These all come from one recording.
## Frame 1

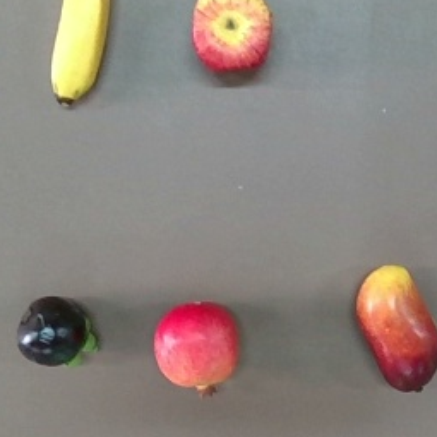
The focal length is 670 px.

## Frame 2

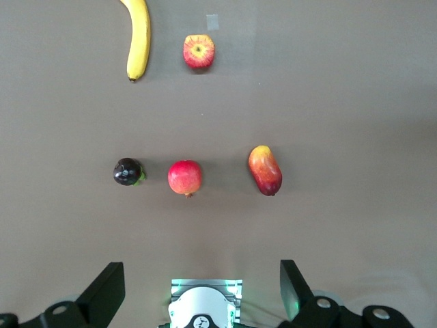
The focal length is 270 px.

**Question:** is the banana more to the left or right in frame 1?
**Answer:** left

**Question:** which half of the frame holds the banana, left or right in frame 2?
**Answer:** left

